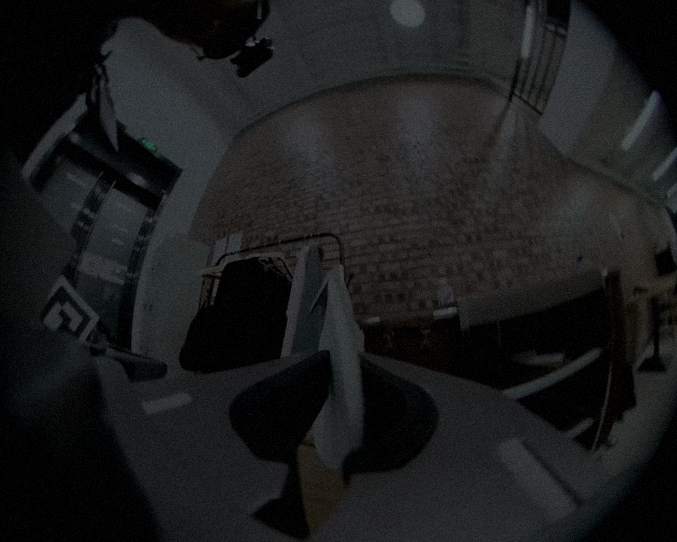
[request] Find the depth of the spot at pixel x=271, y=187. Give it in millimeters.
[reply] 1480mm
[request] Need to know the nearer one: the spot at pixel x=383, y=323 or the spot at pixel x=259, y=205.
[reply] The spot at pixel x=383, y=323
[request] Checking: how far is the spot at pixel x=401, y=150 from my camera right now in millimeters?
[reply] 1171mm
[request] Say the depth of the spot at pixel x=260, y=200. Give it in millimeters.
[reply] 1462mm
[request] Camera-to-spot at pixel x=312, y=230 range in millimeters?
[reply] 1161mm
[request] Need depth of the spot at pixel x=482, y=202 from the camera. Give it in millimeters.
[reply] 853mm
